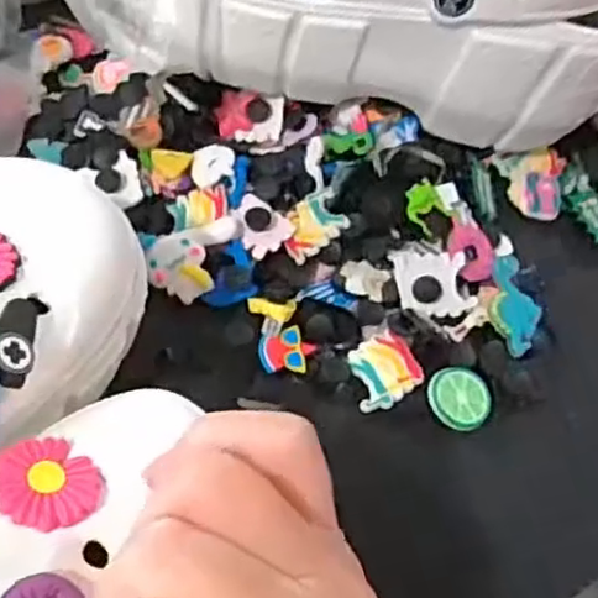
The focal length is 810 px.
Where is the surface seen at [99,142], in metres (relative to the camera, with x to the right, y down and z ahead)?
(-0.094, -0.073, 0.373)

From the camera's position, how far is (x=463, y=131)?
0.40 metres

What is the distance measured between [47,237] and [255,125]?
0.584ft

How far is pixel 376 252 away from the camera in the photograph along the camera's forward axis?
0.37 meters

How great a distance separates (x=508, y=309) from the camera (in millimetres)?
362

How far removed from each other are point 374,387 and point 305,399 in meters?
0.03

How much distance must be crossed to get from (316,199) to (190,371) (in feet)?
0.35

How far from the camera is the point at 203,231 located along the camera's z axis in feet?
1.17

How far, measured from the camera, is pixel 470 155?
0.41 meters

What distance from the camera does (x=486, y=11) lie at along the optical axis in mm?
349

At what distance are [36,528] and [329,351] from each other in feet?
0.55

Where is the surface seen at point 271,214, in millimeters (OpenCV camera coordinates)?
(-14, -38, 370)

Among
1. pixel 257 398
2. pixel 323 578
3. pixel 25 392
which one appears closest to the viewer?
pixel 323 578

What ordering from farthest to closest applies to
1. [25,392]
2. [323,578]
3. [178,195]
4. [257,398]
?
1. [178,195]
2. [257,398]
3. [25,392]
4. [323,578]

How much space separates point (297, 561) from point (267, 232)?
0.21 m

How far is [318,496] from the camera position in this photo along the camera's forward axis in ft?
0.60

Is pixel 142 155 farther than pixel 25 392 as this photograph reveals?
Yes

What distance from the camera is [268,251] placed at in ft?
1.19

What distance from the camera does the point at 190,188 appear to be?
37.3 cm

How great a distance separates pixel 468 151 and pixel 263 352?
156mm

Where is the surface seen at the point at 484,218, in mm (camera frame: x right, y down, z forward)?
(85, -37, 396)

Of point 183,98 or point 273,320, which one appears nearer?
point 273,320
